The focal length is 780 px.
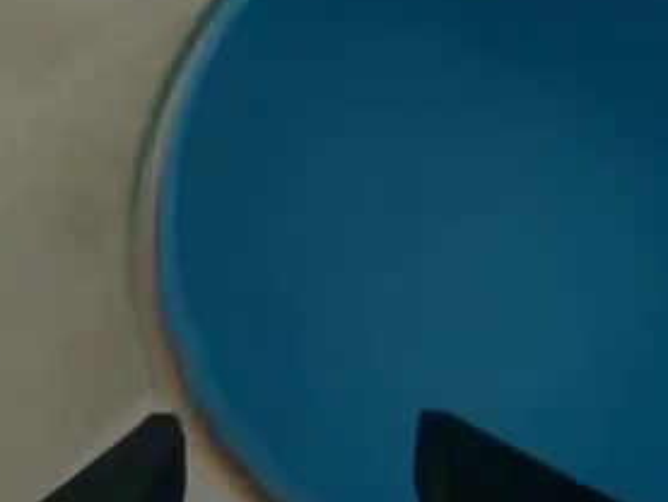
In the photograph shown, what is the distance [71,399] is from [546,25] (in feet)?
0.567

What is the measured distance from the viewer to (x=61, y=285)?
23.6cm

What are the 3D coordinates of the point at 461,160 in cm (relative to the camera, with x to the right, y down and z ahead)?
(3.5, -2.5, 23.2)

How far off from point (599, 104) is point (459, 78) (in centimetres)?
3.8

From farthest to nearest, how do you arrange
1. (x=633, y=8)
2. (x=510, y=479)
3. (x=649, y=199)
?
(x=649, y=199) > (x=633, y=8) > (x=510, y=479)

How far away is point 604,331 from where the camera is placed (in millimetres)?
228

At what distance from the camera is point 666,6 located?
20.1 cm

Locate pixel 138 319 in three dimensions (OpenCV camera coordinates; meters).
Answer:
(-0.062, 0.022, 0.239)

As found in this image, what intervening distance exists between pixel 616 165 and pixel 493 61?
45mm

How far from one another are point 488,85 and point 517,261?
0.051m

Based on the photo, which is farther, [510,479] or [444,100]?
[444,100]

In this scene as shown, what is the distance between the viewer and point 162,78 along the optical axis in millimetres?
242

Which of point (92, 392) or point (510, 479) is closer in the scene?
point (510, 479)

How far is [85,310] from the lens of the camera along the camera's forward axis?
0.237 meters

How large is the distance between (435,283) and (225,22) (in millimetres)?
102

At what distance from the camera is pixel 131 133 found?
0.788 feet

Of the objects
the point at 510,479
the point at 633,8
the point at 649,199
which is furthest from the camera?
the point at 649,199

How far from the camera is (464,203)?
235 mm

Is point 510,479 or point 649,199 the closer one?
point 510,479

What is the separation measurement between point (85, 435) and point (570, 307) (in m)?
0.151

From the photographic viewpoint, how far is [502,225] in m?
0.236

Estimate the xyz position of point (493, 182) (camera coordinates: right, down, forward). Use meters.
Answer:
(0.045, -0.019, 0.234)

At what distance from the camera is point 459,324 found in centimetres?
23.4
